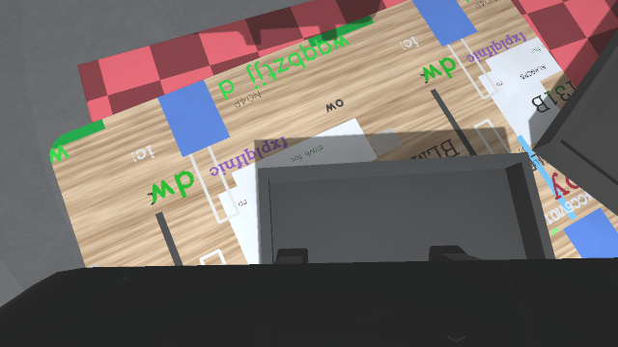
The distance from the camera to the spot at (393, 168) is 23.3 cm.
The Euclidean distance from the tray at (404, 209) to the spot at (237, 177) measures 13.1 cm.
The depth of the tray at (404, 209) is 24.5 cm.
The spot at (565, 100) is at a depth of 28.2 cm.
